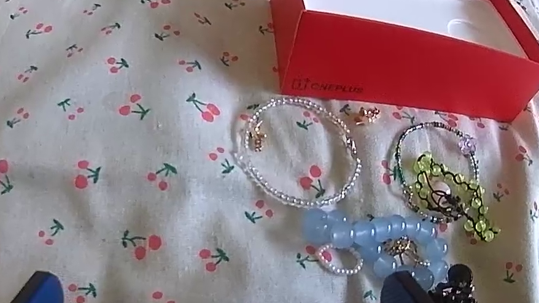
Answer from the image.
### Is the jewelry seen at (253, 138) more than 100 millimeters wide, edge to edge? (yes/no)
no

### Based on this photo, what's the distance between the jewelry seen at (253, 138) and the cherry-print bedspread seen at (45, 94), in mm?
116 millimeters or so.

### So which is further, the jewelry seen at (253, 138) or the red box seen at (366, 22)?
the jewelry

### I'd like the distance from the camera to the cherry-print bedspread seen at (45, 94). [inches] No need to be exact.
It's about 7 inches away.

